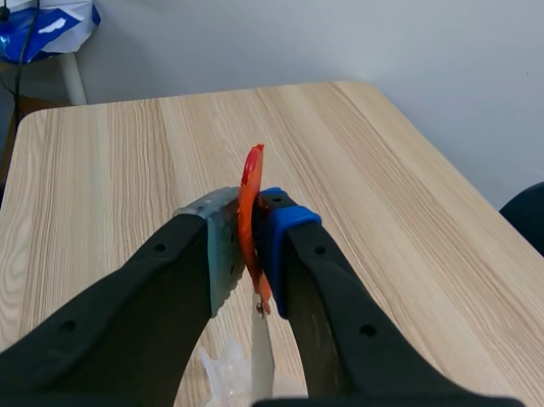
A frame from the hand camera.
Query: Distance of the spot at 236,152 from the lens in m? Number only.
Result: 0.568
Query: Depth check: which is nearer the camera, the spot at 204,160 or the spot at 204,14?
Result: spot at 204,160
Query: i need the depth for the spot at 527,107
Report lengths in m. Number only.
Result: 0.672
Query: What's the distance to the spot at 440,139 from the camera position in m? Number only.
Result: 0.764
